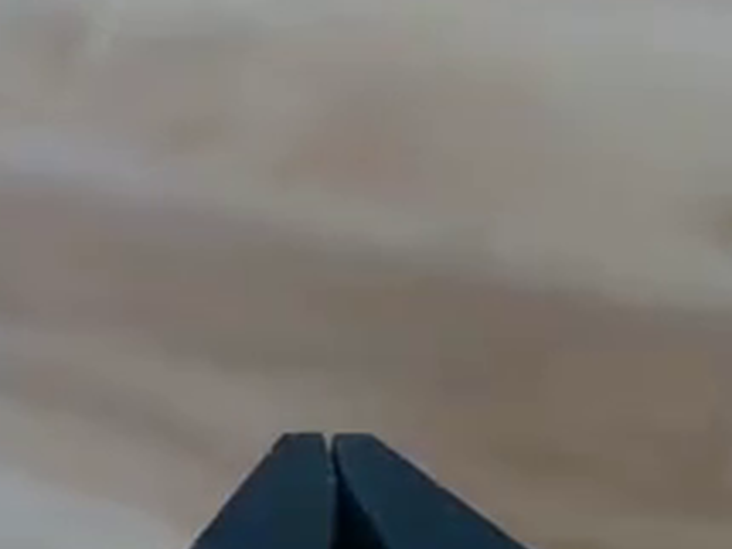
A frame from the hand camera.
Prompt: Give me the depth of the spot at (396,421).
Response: Its depth is about 21.8 centimeters.

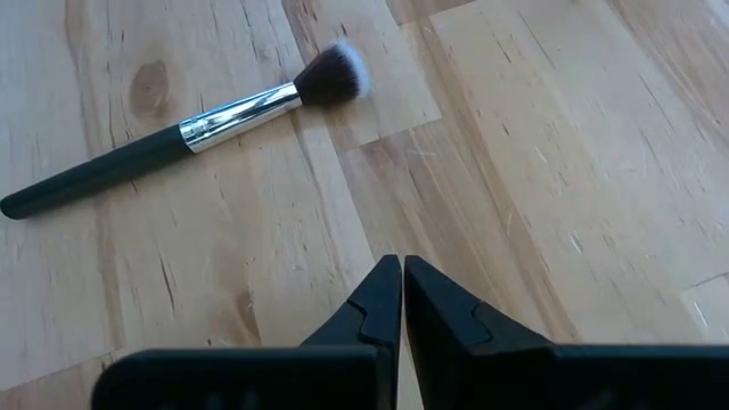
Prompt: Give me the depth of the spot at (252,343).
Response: Its depth is about 11.8 centimeters.

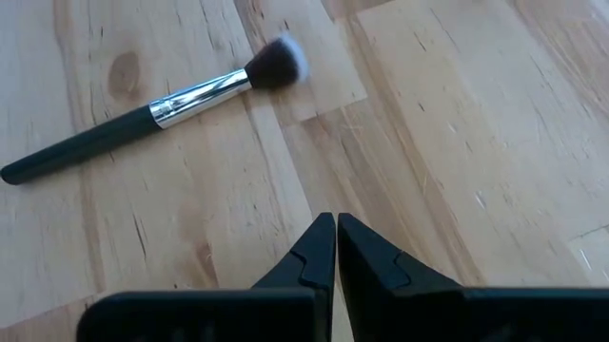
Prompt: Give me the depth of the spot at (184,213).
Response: Its depth is about 12.9 centimeters.

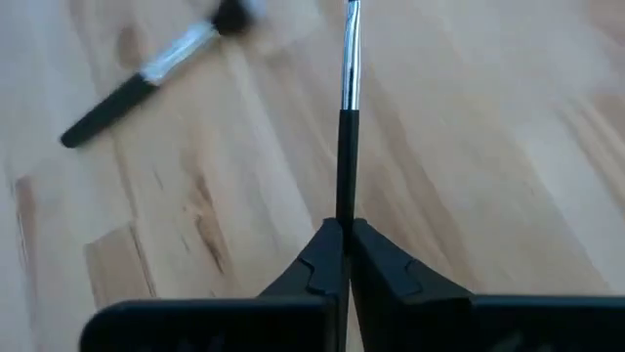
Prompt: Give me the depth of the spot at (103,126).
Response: Its depth is about 17.9 centimeters.

